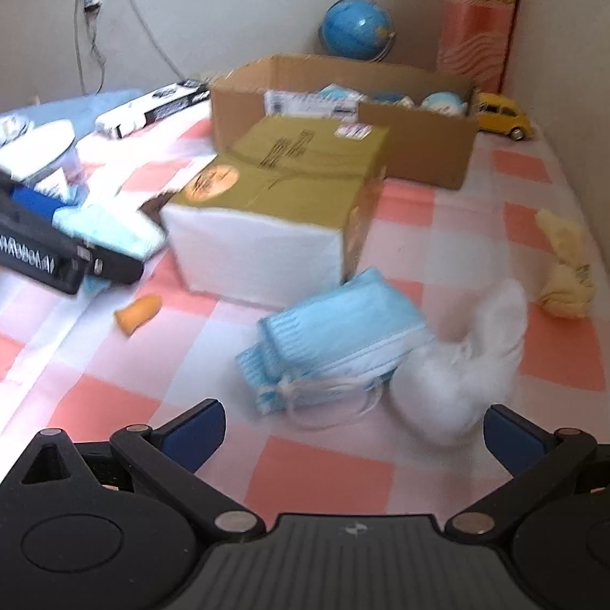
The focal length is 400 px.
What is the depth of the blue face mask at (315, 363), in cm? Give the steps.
True size: about 7.8 cm
Edges: (256, 392), (421, 314)
Apparent size = sqrt((421 - 256)^2 + (392 - 314)^2) = 183 px
Depth = focal length * true size / apparent size = 400 * 7.8 / 183 = 17.0 cm
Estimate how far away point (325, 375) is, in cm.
16.1
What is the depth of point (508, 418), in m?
0.11
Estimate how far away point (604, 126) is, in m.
0.28
